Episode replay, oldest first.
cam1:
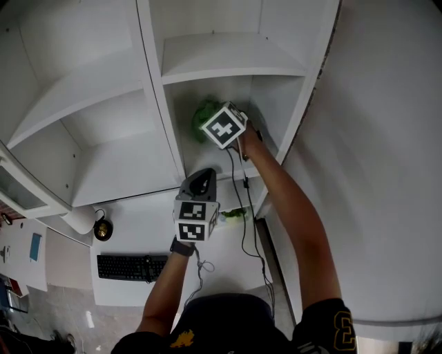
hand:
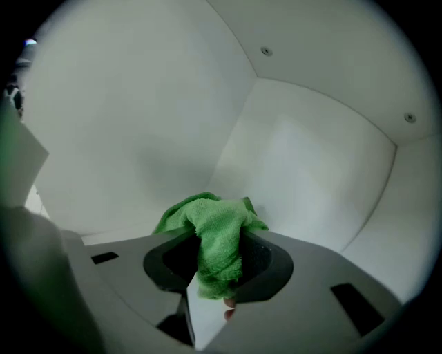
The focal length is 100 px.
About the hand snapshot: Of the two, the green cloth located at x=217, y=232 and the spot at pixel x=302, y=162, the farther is the spot at pixel x=302, y=162.
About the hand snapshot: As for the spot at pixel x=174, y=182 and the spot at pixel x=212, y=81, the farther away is the spot at pixel x=174, y=182.
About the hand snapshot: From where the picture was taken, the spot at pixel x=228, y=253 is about 69 millimetres away.
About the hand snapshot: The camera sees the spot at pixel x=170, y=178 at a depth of 140 millimetres.
